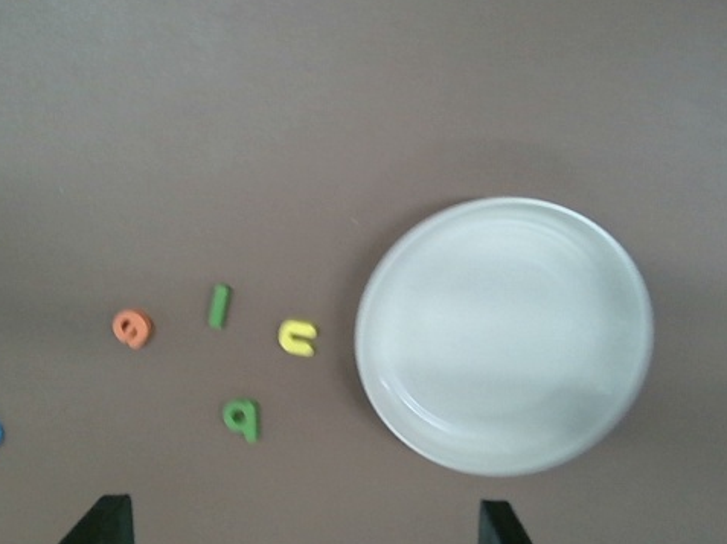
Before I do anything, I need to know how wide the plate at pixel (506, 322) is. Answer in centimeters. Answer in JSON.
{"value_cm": 20.0}
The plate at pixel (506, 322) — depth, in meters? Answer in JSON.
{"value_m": 0.416}
